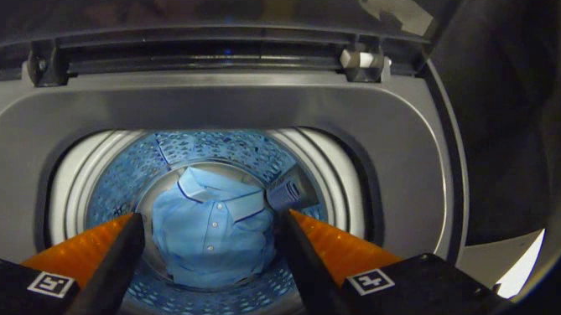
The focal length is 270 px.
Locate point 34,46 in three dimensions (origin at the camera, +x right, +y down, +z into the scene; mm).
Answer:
(-168, -84, 118)

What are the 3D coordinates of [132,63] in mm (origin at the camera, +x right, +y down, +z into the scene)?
(-98, -72, 155)

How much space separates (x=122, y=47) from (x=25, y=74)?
0.274 feet

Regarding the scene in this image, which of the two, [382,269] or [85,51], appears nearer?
[382,269]

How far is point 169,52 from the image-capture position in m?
0.16

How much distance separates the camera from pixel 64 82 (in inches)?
5.51

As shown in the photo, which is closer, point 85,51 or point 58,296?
point 58,296

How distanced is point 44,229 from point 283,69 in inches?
9.84

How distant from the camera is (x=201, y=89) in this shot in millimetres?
166

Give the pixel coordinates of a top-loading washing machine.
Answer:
(5, 152)

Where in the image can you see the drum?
(122,168)

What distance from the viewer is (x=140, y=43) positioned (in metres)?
0.15

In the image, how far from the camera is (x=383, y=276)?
0.294ft

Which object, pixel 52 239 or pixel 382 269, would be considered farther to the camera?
pixel 52 239

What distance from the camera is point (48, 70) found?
130 millimetres

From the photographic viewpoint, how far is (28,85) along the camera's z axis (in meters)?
0.13

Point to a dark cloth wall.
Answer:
(526, 75)

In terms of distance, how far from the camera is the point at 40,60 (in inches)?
5.07

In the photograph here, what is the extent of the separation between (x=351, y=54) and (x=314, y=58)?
28mm

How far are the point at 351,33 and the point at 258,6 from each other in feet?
0.23

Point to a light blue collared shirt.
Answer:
(211, 231)
